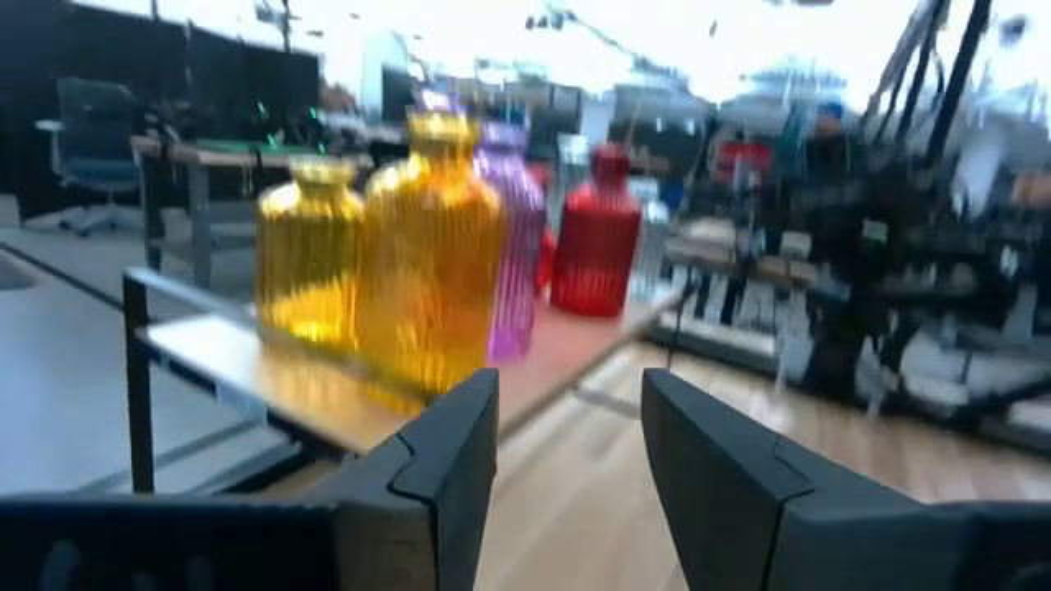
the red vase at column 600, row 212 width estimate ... 5.5 cm
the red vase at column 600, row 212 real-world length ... 12.4 cm
